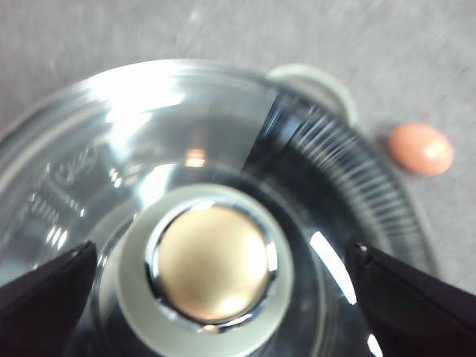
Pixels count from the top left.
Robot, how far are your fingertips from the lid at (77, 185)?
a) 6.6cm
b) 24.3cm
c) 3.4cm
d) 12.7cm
d)
